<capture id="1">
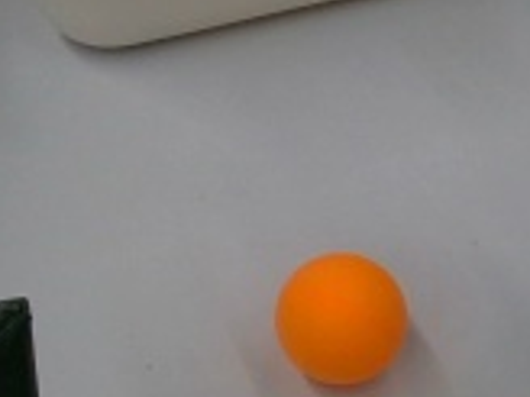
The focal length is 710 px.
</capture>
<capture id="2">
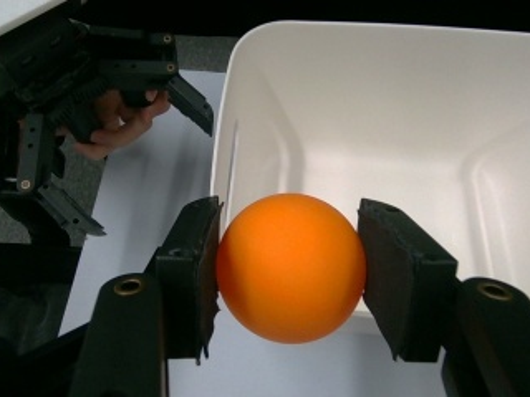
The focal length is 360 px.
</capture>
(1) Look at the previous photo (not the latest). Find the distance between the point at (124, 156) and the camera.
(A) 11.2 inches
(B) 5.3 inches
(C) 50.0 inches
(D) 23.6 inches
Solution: (A) 11.2 inches
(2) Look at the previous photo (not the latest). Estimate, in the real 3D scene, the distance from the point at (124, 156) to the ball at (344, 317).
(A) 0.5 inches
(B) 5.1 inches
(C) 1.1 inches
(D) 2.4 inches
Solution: (B) 5.1 inches
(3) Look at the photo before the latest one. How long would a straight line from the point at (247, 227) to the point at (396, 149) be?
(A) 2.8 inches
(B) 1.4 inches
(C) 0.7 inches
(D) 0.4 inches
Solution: (A) 2.8 inches
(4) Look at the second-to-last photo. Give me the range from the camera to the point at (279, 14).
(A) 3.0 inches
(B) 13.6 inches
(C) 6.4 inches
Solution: (B) 13.6 inches
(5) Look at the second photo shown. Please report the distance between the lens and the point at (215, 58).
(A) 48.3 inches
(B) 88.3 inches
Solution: (A) 48.3 inches
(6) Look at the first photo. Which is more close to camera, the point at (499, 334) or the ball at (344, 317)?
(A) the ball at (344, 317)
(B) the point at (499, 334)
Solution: (A) the ball at (344, 317)
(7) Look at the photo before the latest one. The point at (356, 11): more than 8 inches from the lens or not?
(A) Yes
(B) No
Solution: (A) Yes
